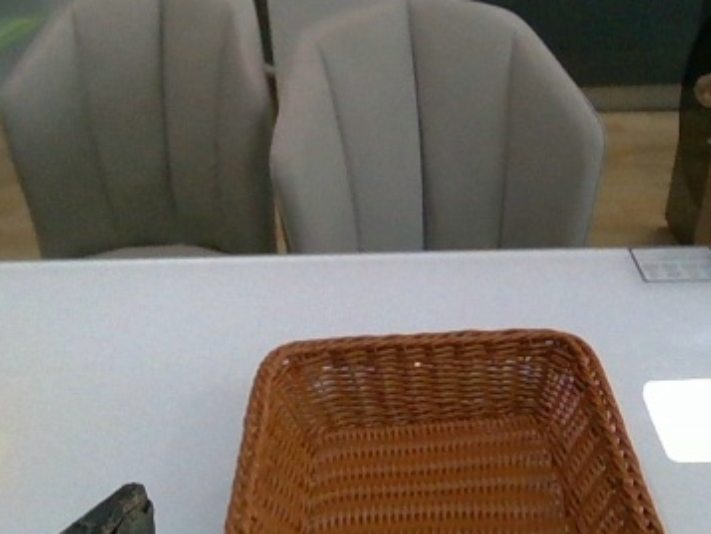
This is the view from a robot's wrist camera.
lens-to-brown basket @ (417, 343) distance:
0.588m
camera range to point (536, 319):
0.738m
